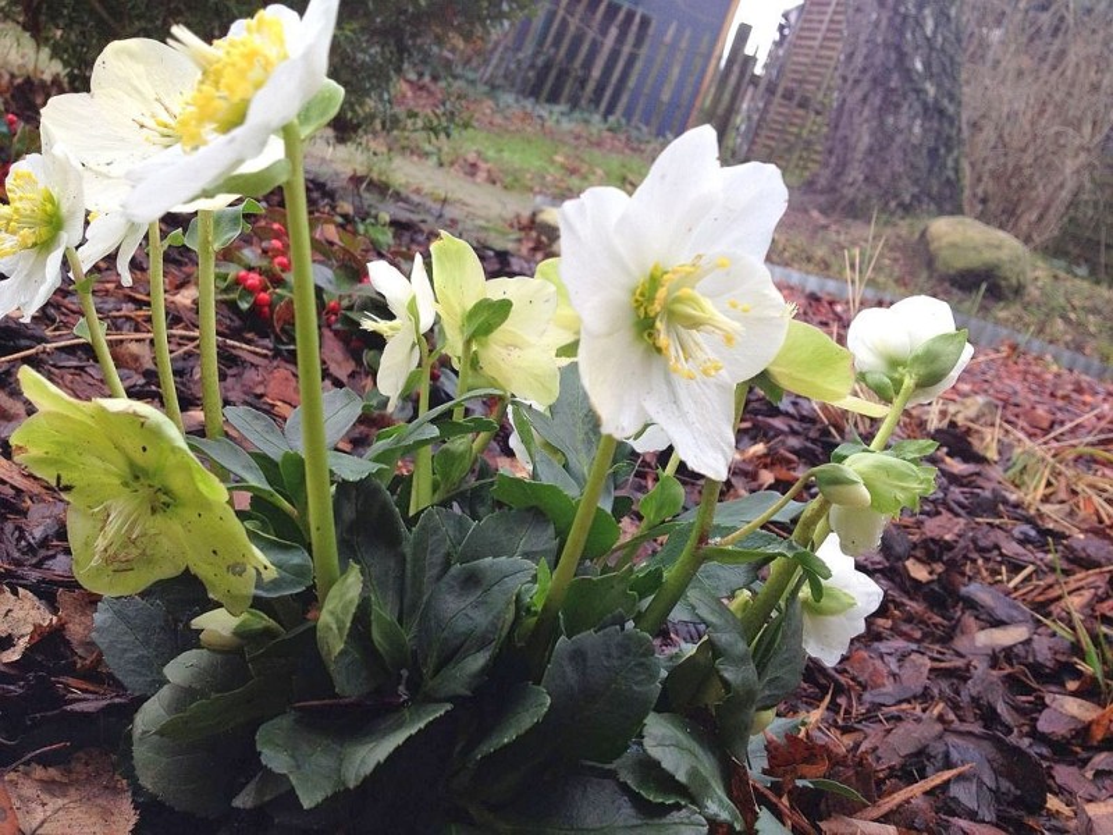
Question: What is the depth value of the green stem at x=308, y=365? Roughly is fine. Write numbers in words.
Answer: twenty-eight centimetres

Question: Compute the depth of the white hellebore flower at x=675, y=295 in camera coordinates. Roughly is fine. Write numbers in words.
Answer: twenty-nine centimetres

Question: How far apart are the white hellebore flower at x=675, y=295 and point x=533, y=354 in real space, point to point? Roughly is fine. Write numbers in words.
Answer: seven centimetres

Question: Camera-to-twig at x=910, y=793 range? Roughly is fine. Write numbers in words.
Answer: forty-two centimetres

Question: Can you tell me which is farther away, point x=131, y=439 or point x=533, y=354?
Answer: point x=533, y=354

